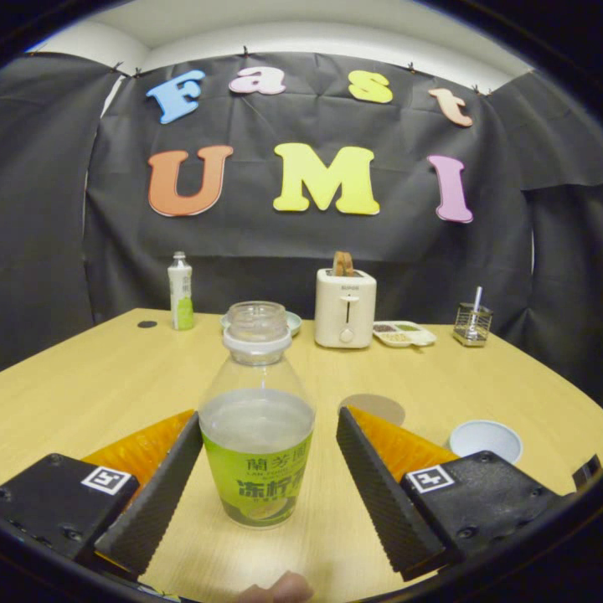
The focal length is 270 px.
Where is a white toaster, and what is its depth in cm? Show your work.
Location: (345, 302)
Opposite edges: (314, 306), (375, 310)
Size in pixels = √((375 - 314)² + (310 - 306)²) = 61 px
Real size ≈ 12.3 cm
Depth = focal length × real size / size in pixels = 270 × 12.3 / 61 = 54.4 cm
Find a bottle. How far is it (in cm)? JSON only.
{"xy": [255, 413], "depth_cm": 11.0}
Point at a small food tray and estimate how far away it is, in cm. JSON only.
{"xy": [401, 333], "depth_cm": 59.8}
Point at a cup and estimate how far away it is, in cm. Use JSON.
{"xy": [471, 321], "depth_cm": 52.9}
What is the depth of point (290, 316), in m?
0.716
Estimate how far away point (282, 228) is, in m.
0.806
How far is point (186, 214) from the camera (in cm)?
80.0
